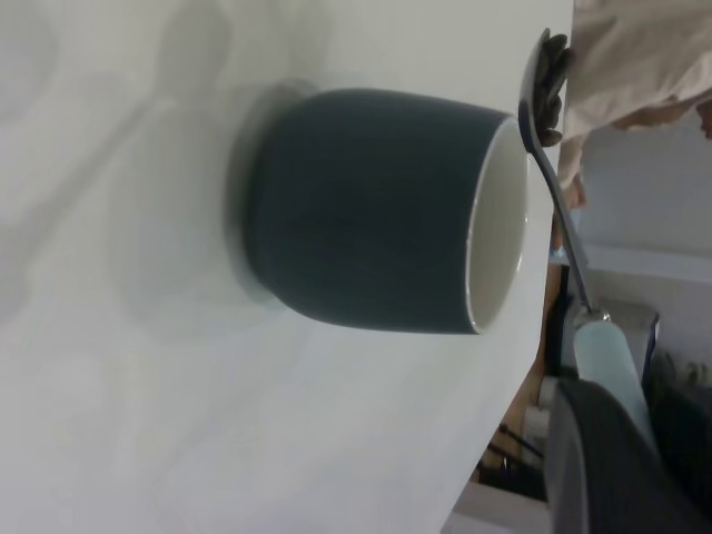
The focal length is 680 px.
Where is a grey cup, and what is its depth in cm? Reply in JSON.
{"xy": [377, 210], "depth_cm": 23.8}
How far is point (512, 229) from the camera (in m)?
0.29
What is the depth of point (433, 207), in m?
0.23
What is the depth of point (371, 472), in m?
0.43
